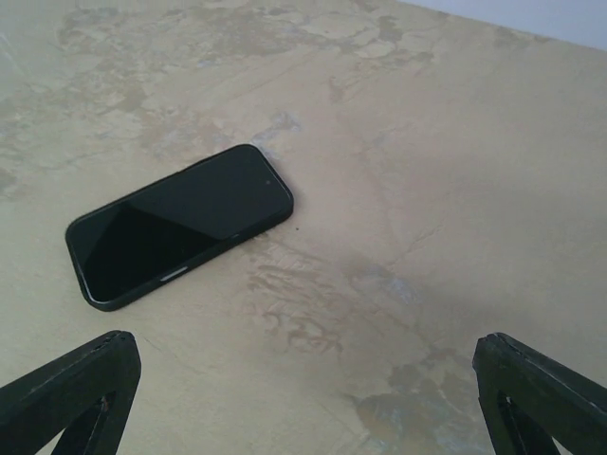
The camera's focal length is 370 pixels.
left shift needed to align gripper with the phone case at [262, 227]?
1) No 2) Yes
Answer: 2
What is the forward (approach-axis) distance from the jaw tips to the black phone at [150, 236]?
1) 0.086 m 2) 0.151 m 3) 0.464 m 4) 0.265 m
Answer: 2
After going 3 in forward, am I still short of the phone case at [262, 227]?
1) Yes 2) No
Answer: 1
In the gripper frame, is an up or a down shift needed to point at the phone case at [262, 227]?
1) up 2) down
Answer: 2
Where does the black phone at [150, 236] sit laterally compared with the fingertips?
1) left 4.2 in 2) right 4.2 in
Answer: 1
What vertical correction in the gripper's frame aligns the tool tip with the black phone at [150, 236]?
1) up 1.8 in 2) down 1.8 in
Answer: 2
